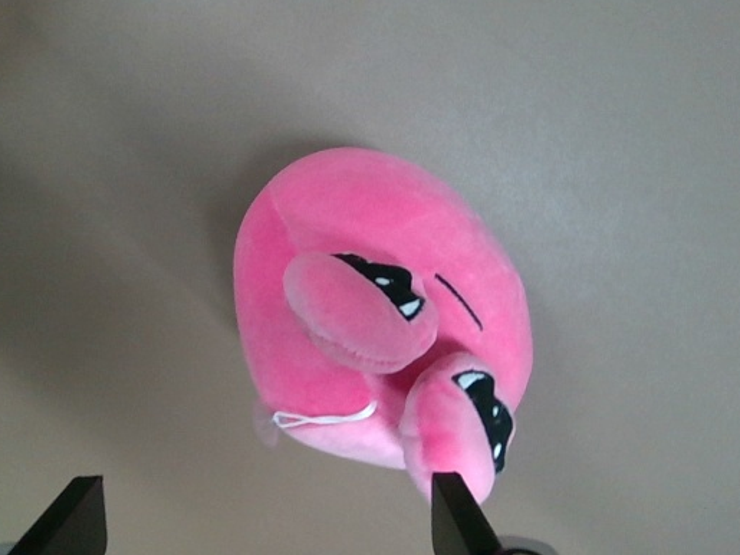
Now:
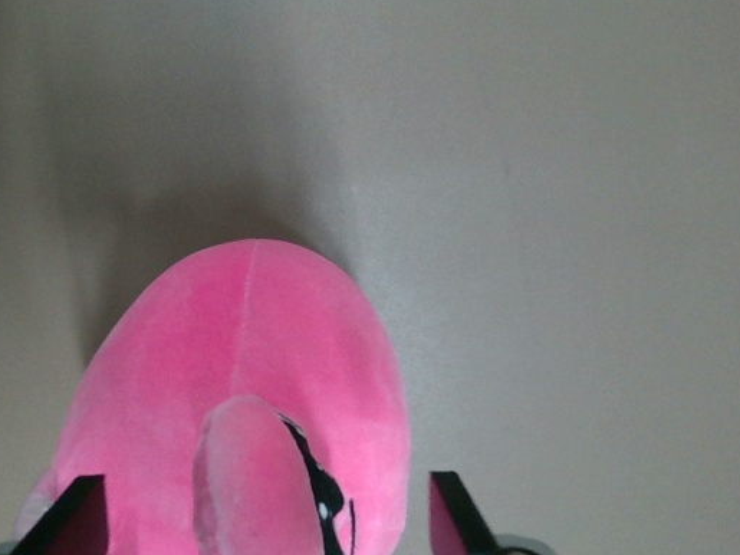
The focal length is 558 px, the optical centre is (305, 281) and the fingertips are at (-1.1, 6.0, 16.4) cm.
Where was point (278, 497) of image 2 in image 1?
[329, 285]
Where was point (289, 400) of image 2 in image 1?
[344, 246]
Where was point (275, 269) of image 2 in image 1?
[286, 183]
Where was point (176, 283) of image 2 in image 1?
[242, 243]
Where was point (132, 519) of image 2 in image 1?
[315, 386]
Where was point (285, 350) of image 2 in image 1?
[321, 221]
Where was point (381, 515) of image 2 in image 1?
[470, 270]
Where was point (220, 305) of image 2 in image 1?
[269, 230]
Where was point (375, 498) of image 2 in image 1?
[455, 262]
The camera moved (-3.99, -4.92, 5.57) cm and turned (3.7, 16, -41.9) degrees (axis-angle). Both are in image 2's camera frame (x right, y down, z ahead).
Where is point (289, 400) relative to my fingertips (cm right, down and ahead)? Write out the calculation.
In image 1: (344, 246)
Lens distortion: small
Corrected for the turn = (344, 246) rotated by (-3.7, -16, 41.9) degrees = (201, 259)
Parallax in y = 259 - 400 = -141 px
Pixels from centre = 259 - 281 = -22 px
Depth = (focal length · move down - pixels from centre · move ahead) / parallax = (558 · (-4.92) - (-22) · 5.57) / (-141) = (-2745.36 - (-122.54)) / (-141) = -2622.82 / (-141) = 18.6 cm
Right of the camera = (x - centre x) · depth / focal length = (289 - 305) · 18.6 / 558 = -0.5 cm
Down from the camera = (y - centre y) · depth / focal length = (400 - 281) · 18.6 / 558 = 4.0 cm
From the fingertips = (right, down, depth) - fingertips = (-0.5, 4.0, 18.6) - (-1.1, 6.0, 16.4) = (0.6, -2.0, 2.2) cm
Between the fingers? no
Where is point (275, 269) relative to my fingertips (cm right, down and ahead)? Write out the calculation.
In image 1: (286, 183)
Lens distortion: small
Corrected for the turn = (286, 183) rotated by (-3.7, -16, 41.9) degrees = (200, 172)
Parallax in y = 172 - 269 = -97 px
Pixels from centre = 172 - 281 = -109 px
Depth = (focal length · move down - pixels from centre · move ahead) / parallax = (558 · (-4.92) - (-109) · 5.57) / (-97) = (-2745.36 - (-607.13)) / (-97) = -2138.23 / (-97) = 22.0 cm
Right of the camera = (x - centre x) · depth / focal length = (275 - 305) · 22.0 / 558 = -1.2 cm
Down from the camera = (y - centre y) · depth / focal length = (269 - 281) · 22.0 / 558 = -0.5 cm
From the fingertips = (right, down, depth) - fingertips = (-1.2, -0.5, 22.0) - (-1.1, 6.0, 16.4) = (-0.1, -6.5, 5.6) cm
Between the fingers? no
